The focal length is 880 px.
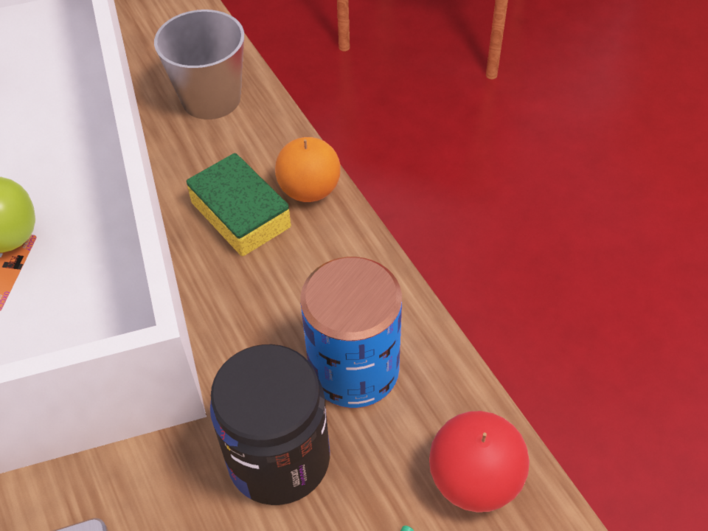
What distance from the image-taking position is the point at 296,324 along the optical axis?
0.756 m

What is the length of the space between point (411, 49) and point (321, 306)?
67.47 inches

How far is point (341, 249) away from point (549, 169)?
50.35 inches

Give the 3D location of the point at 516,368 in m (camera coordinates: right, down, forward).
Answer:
(0.309, 0.196, 1.680)

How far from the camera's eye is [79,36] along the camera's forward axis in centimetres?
98.7

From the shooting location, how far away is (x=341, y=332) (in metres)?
0.621

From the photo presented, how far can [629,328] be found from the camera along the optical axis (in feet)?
5.669

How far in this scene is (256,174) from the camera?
0.817 metres

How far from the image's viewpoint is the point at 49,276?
78.9 centimetres

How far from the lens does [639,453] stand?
1571 mm

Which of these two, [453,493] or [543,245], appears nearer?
[453,493]

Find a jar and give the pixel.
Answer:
(271,423)

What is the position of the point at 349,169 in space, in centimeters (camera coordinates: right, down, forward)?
(-1.1, -21.7, 199.6)

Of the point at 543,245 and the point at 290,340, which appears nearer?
the point at 290,340

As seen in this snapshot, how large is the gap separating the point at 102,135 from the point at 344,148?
1173 mm

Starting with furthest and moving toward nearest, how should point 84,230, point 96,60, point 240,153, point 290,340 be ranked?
1. point 96,60
2. point 240,153
3. point 84,230
4. point 290,340

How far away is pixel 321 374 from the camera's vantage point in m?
0.678

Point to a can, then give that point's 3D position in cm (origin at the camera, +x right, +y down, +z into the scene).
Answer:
(352, 330), at (-0.1, 4.5, 62.1)

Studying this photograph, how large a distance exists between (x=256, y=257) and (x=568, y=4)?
5.911ft
